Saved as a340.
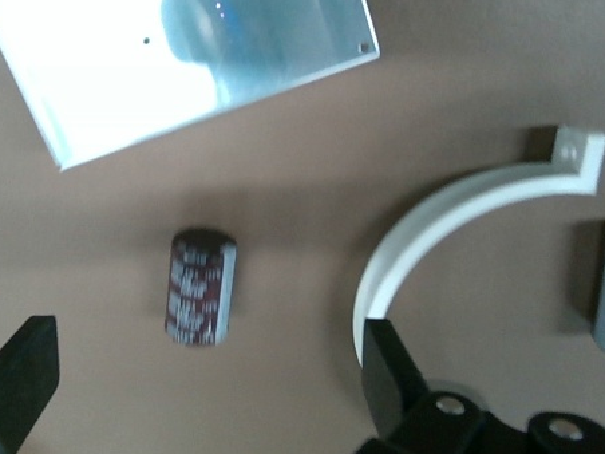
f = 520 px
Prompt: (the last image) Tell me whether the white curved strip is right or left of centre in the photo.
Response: Right

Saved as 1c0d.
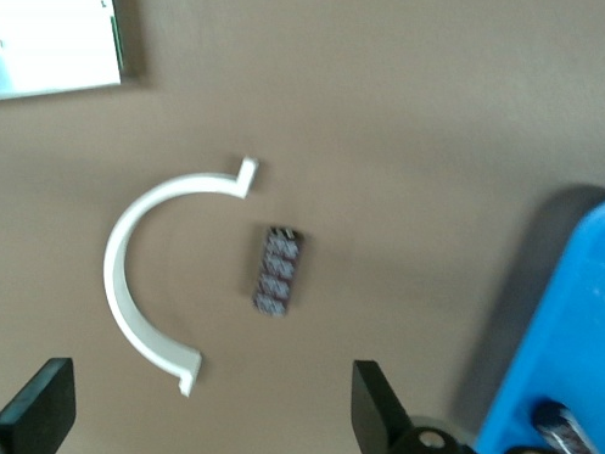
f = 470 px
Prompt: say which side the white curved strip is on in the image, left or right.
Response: Left

